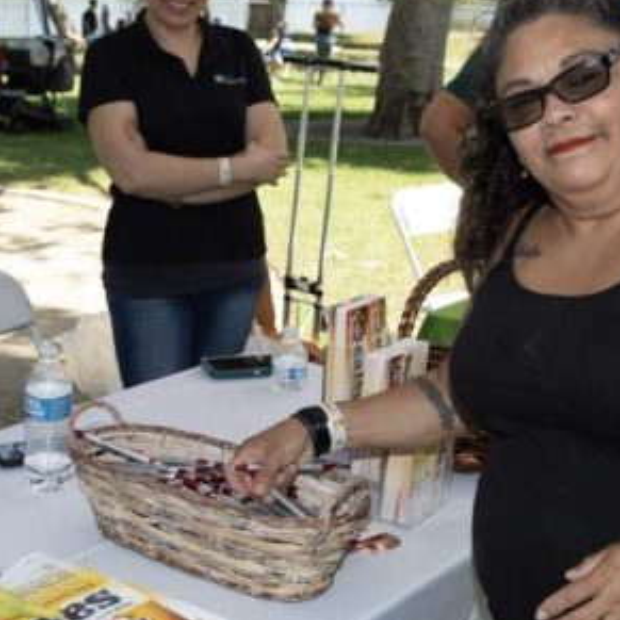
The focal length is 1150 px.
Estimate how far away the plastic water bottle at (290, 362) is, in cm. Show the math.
Edge pixels: (290, 327), (290, 390)
Physical size ≈ 14.2 cm
Size in pixels = 390 - 327 = 63 px
Depth = focal length * physical size / size in pixels = 1150 * 14.2 / 63 = 259.2 cm
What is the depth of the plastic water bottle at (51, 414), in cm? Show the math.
Edge pixels: (49, 339), (49, 491)
Physical size ≈ 27.4 cm
Size in pixels = 491 - 339 = 152 px
Depth = focal length * physical size / size in pixels = 1150 * 27.4 / 152 = 207.3 cm
